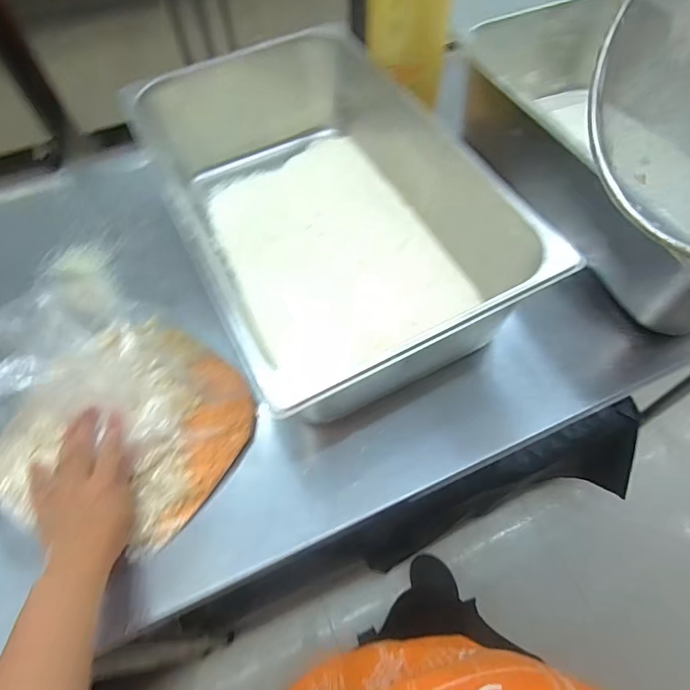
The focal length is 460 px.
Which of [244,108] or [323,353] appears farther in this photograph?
[244,108]

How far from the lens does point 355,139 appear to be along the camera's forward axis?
0.730m

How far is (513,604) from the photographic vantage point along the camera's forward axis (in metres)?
1.143

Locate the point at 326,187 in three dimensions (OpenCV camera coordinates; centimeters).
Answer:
(-2.9, -24.3, 71.3)

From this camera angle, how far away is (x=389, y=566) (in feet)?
3.554

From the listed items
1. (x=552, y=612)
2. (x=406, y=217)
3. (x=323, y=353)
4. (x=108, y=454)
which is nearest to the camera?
(x=108, y=454)

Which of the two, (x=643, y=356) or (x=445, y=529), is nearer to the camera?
(x=643, y=356)

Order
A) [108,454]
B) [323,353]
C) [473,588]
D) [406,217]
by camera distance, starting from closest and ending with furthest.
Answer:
1. [108,454]
2. [323,353]
3. [406,217]
4. [473,588]

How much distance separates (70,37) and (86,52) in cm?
7.9

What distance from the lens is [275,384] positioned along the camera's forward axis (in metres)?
0.523

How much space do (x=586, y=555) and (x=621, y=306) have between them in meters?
0.902

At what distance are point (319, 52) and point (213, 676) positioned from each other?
1312 mm

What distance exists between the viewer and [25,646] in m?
0.352

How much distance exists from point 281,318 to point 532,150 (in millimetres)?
406

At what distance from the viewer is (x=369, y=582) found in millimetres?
1187

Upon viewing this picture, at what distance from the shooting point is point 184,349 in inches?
21.22

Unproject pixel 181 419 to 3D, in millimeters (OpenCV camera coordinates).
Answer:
(-170, 78, 481)

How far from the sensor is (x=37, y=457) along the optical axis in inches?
18.24

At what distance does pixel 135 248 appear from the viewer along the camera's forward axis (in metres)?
0.679

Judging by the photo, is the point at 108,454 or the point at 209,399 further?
the point at 209,399

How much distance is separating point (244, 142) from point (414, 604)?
110.2 cm

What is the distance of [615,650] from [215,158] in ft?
4.170

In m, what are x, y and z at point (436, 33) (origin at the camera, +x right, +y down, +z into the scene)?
(0.120, -0.405, 0.602)
